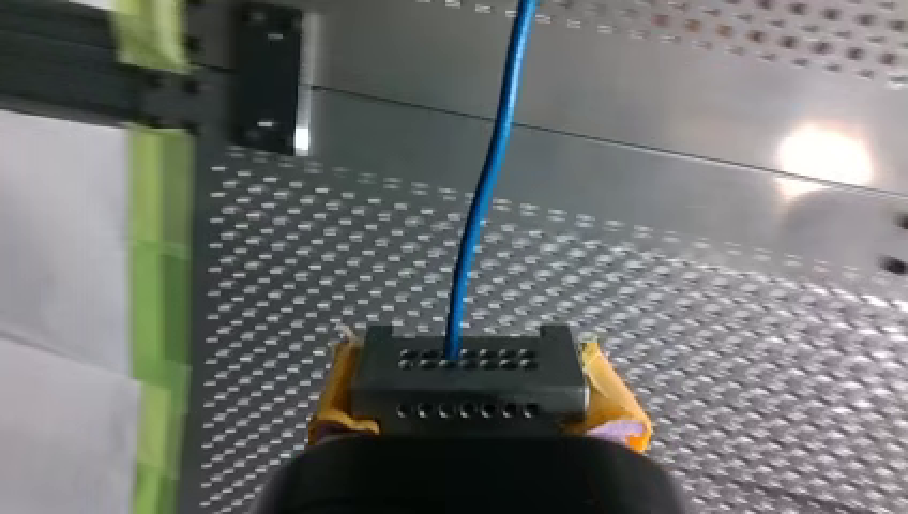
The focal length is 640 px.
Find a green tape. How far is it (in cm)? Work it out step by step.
Position in the image: (138, 52)
Edges: (116, 36), (183, 36)
Apparent size = 183 − 116 = 67 px
Physical size ≈ 5.0 cm
Distance = focal length × physical size / apparent size = 640 × 5.0 / 67 = 47.8 cm
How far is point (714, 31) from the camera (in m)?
0.408
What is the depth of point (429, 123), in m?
0.451
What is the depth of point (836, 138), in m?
0.415
